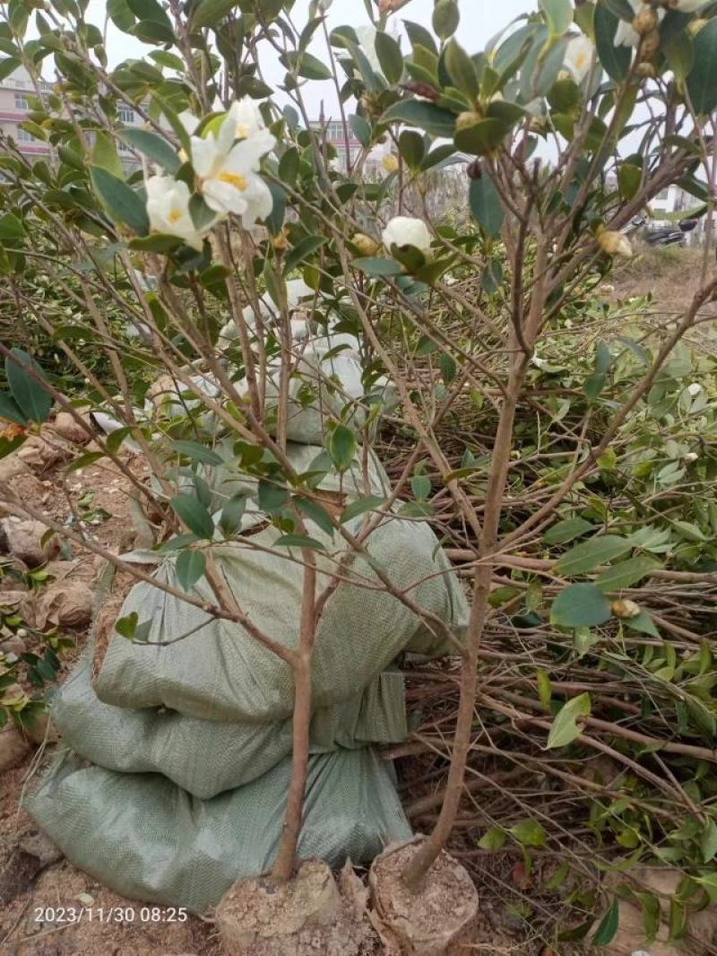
Checking: how far is the white camellia flower near x=234, y=167 from the green leaf near x=421, y=117? I need it in inches. Answer: 5.6
Checking: how far is the glossy green leaf near x=591, y=554 from the surface at x=355, y=642? I need it in inches. Answer: 16.9
Checking: how far is the surface at x=711, y=56 from the surface at x=675, y=172? I need it in inches. Answer: 4.3
